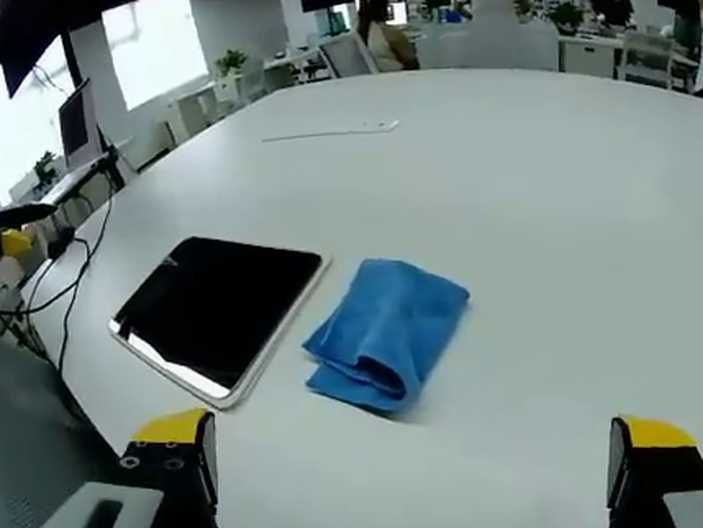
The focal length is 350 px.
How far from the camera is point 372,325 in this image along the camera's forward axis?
214mm

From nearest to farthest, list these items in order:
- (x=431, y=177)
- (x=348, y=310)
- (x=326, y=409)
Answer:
(x=326, y=409) → (x=348, y=310) → (x=431, y=177)

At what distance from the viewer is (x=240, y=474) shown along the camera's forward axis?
0.573ft

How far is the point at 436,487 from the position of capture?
14.7 cm

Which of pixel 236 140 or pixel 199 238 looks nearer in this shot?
pixel 199 238

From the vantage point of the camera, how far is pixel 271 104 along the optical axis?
41.48 inches

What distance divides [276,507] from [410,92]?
0.848 metres

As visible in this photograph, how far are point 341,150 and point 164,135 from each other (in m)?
4.535

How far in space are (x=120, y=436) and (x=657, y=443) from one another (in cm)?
32.7

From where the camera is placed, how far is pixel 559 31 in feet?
6.559

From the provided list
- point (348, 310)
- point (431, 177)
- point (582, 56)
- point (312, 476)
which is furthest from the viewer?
point (582, 56)

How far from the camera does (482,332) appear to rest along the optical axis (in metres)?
0.214

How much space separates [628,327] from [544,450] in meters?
0.111

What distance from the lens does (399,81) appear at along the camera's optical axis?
908mm

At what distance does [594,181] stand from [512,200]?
0.118 meters

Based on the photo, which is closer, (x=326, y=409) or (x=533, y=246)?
(x=326, y=409)

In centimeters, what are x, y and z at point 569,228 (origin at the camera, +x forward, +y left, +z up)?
(26.9, -19.8, 3.3)

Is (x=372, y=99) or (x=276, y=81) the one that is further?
(x=276, y=81)

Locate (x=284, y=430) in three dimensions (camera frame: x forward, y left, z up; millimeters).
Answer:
(194, 44, -102)

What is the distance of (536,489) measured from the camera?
0.422 feet

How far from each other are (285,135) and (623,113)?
0.701 metres

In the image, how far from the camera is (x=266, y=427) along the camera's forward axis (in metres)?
0.198

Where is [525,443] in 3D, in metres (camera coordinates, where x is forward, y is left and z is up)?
(0.150, -0.091, -0.098)
